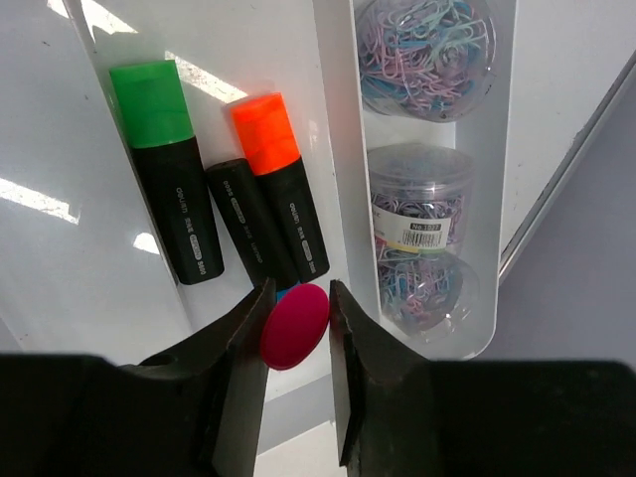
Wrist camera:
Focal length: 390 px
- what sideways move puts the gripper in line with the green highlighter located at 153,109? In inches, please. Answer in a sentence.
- Relative to the jaws, the side-to-side position of the green highlighter located at 153,109 is 2.4 inches to the left.
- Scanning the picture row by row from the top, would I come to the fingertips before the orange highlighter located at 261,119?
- No.
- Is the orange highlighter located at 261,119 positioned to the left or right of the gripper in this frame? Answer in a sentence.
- To reach the orange highlighter located at 261,119, the hand has to go left.
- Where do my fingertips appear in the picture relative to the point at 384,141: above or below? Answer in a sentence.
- In the picture, the fingertips are below the point at 384,141.
